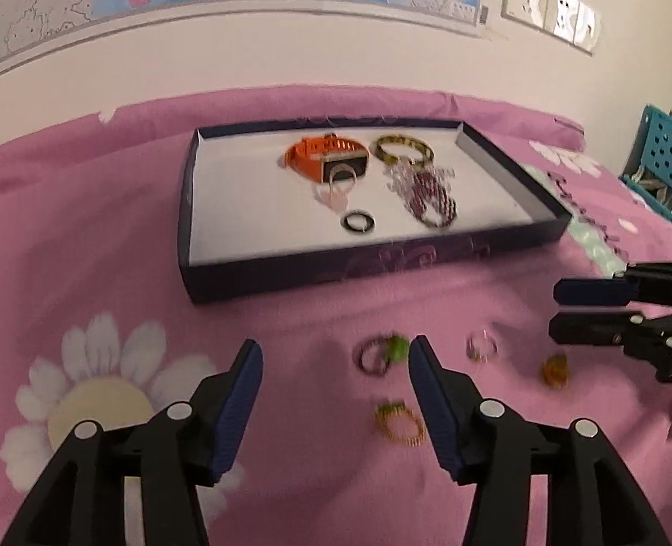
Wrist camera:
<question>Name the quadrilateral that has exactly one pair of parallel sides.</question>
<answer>A trapezoid (or trapezium)</answer>
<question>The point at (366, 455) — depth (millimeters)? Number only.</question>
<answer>132</answer>
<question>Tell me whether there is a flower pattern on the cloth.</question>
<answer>Yes, there is.</answer>
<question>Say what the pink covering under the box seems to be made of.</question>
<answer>Fabric</answer>
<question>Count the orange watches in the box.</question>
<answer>One</answer>
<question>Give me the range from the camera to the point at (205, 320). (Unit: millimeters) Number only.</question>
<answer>171</answer>
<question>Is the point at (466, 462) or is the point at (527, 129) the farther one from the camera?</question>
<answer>point at (527, 129)</answer>
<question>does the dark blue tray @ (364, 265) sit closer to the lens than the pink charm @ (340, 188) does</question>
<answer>yes</answer>
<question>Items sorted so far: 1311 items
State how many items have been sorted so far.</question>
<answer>So far, 1311 items have been sorted.</answer>
